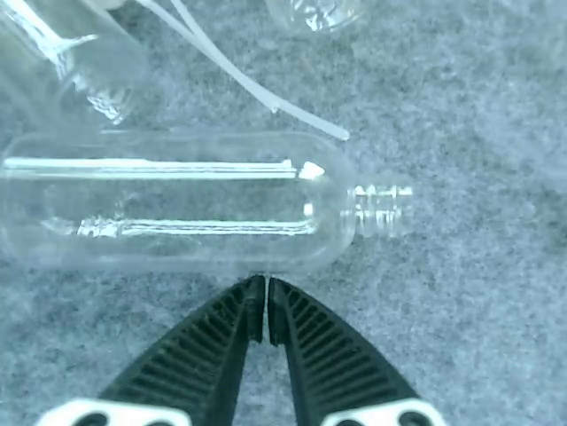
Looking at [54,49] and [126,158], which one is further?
[126,158]

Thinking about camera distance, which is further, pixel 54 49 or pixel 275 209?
pixel 275 209

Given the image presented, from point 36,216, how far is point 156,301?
4.6 cm

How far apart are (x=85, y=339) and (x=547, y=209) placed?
6.32 inches

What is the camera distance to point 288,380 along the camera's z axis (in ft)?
0.423

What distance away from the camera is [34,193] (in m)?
0.126

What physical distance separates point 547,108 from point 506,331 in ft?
0.254

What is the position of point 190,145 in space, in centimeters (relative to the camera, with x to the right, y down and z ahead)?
(-3.6, -2.4, 14.2)

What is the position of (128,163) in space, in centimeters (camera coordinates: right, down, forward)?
(-5.5, -1.7, 13.5)

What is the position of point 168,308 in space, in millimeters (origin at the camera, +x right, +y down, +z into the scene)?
(-42, 32, 135)

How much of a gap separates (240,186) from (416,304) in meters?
0.071

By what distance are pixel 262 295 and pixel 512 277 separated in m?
0.082

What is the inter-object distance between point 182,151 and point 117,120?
0.090 feet

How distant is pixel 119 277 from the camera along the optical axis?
0.137 m

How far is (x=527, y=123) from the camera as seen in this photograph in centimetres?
13.9

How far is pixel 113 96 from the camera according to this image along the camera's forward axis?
0.144m

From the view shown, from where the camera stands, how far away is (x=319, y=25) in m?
0.146

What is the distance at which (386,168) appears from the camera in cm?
13.8

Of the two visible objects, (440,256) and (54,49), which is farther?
(440,256)

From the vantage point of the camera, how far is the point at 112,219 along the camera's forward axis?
0.133 metres

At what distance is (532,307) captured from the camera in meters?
0.130
